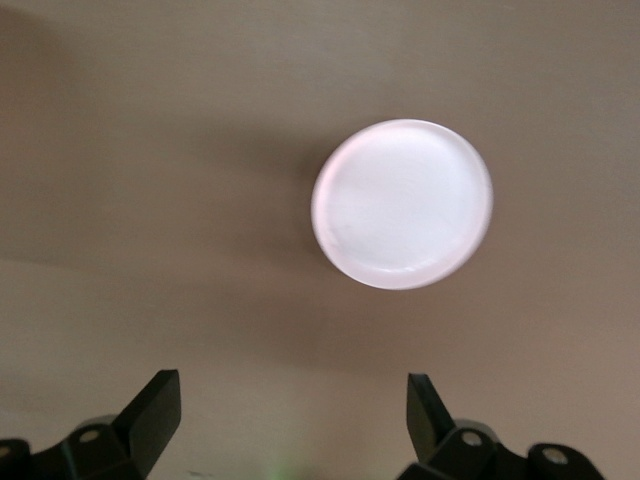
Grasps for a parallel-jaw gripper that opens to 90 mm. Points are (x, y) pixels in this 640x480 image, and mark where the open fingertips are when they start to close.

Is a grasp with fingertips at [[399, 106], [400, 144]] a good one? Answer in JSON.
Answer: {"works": true}

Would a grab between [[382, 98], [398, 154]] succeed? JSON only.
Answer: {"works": true}

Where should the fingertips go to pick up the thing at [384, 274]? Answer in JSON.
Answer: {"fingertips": [[407, 144], [408, 108]]}

